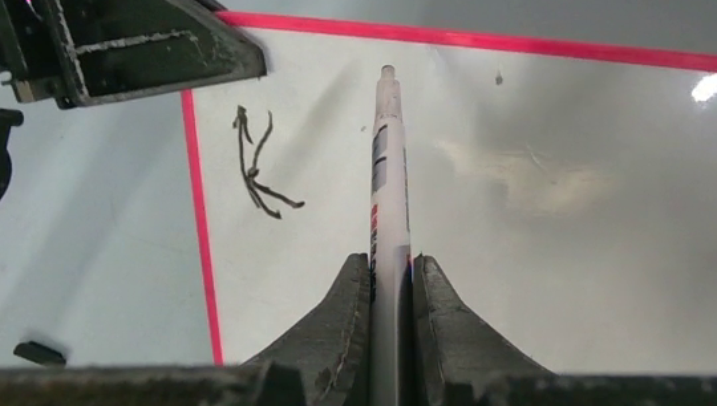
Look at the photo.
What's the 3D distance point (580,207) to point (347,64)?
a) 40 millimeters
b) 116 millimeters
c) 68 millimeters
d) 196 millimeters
b) 116 millimeters
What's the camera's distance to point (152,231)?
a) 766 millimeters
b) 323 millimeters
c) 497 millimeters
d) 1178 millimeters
c) 497 millimeters
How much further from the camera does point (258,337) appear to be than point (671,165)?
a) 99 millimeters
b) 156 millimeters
a) 99 millimeters
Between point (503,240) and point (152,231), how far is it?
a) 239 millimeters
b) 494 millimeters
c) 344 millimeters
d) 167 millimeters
c) 344 millimeters
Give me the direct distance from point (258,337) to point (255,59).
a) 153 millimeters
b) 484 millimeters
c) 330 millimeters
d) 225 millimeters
a) 153 millimeters
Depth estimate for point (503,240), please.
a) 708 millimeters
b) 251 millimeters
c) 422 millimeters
b) 251 millimeters
